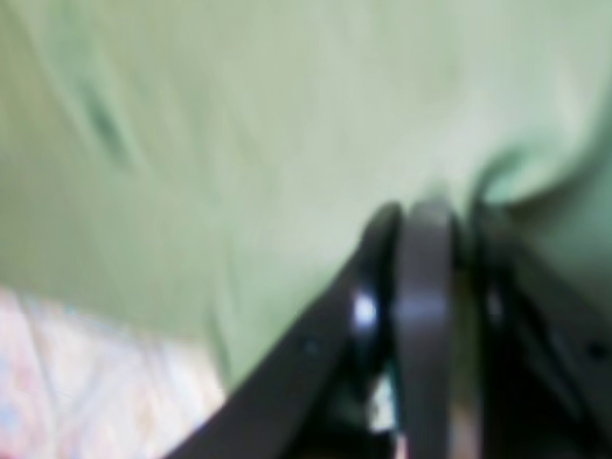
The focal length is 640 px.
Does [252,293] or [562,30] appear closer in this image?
[562,30]

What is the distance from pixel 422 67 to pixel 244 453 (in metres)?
0.180

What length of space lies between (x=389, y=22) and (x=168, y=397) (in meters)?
0.178

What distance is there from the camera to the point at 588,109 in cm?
17.7

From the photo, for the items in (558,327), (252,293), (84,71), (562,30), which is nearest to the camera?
(558,327)

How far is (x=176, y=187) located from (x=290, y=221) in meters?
0.067

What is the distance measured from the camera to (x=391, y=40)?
232 mm

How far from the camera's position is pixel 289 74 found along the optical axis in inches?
10.31

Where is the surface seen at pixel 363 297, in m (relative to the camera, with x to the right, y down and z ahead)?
(0.009, 0.010, 0.094)

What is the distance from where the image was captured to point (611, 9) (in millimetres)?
178

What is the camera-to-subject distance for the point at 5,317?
1.255 feet

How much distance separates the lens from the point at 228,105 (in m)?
0.281

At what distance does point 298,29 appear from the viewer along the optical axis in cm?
26.1

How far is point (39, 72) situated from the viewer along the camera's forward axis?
38.0 centimetres

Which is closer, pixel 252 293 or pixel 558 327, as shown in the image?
pixel 558 327

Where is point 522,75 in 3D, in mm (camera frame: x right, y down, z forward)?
(68, -49, 196)

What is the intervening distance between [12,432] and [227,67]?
0.727ft

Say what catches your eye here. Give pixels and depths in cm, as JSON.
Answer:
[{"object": "t-shirt", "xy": [284, 41], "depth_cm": 26.6}]
